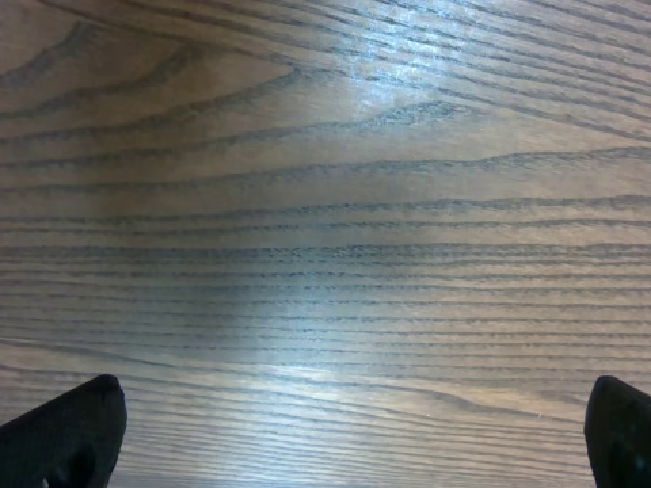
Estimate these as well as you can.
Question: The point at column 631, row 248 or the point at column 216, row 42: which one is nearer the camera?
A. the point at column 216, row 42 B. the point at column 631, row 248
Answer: A. the point at column 216, row 42

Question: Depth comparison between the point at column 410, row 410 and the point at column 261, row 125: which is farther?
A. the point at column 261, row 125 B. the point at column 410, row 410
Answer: B. the point at column 410, row 410

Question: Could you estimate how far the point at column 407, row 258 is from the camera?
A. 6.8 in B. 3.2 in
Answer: A. 6.8 in

